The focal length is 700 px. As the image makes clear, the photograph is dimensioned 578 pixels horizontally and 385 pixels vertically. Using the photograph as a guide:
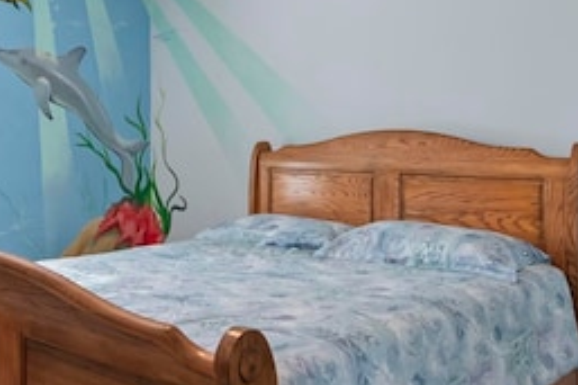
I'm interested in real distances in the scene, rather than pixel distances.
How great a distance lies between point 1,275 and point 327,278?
139 centimetres

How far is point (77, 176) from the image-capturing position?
4.40 meters

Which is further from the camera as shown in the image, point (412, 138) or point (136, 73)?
point (136, 73)

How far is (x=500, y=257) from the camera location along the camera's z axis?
10.1 feet

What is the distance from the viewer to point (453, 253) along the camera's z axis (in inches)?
125

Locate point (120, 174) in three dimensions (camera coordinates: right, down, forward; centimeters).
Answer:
(-117, -12, 474)

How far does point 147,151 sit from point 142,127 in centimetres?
18

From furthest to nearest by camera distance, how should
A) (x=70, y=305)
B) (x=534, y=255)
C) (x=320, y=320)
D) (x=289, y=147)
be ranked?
1. (x=289, y=147)
2. (x=534, y=255)
3. (x=320, y=320)
4. (x=70, y=305)

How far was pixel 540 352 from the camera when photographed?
2.97 meters

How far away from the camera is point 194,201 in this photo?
482cm

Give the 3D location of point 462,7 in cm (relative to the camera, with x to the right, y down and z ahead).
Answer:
(84, -94, 376)

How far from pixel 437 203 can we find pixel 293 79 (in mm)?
1159

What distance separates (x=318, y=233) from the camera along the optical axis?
3.67 meters

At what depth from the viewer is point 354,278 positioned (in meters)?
2.93

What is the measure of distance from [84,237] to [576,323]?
2.77 metres

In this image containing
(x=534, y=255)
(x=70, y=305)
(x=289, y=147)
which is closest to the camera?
(x=70, y=305)

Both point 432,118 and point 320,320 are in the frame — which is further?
point 432,118

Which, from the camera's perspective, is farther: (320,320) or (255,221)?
(255,221)

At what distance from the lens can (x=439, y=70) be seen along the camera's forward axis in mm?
3846

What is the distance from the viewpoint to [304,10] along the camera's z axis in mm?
4234

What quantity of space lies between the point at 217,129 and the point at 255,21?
29.6 inches

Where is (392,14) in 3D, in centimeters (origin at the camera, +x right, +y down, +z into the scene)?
(54, -97, 396)

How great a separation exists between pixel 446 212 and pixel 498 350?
113 centimetres
